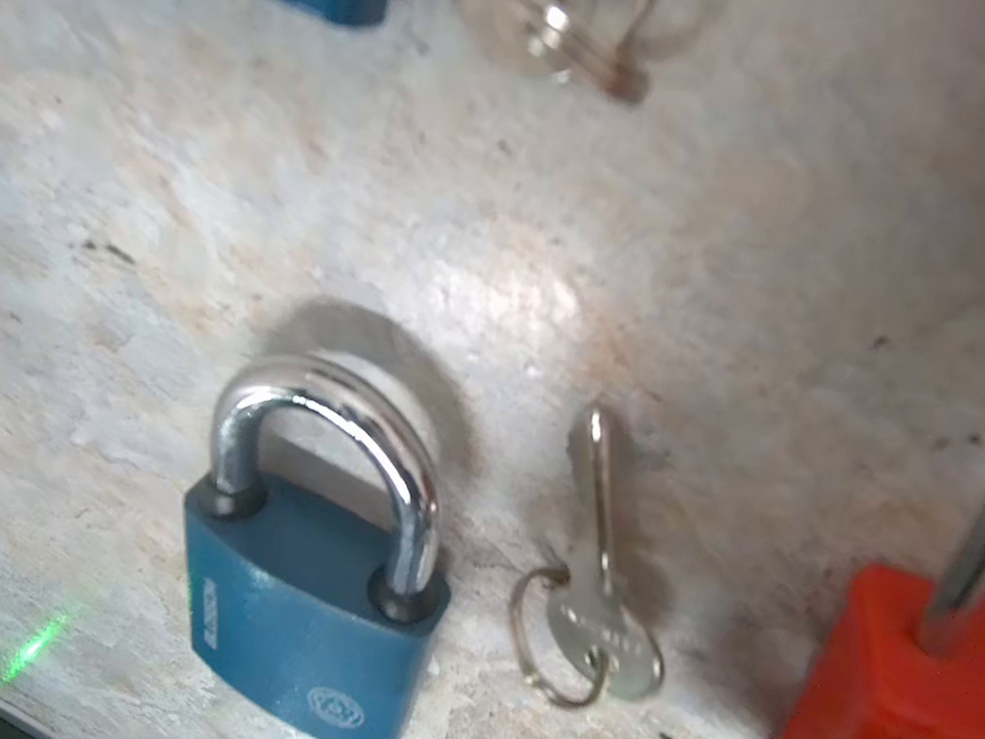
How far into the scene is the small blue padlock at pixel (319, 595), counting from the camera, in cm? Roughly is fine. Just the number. 10
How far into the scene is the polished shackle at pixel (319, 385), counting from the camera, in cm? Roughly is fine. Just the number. 9
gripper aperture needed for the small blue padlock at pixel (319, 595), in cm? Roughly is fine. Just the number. 4
